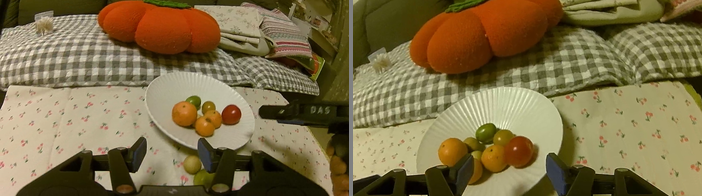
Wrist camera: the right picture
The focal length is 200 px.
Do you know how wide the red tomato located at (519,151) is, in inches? roughly 1.4 inches
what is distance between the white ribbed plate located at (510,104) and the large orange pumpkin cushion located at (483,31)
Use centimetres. roughly 13.2 centimetres
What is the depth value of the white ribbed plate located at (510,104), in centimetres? roughly 31.5 centimetres
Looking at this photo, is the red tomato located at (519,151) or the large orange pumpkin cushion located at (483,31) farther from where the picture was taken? the large orange pumpkin cushion
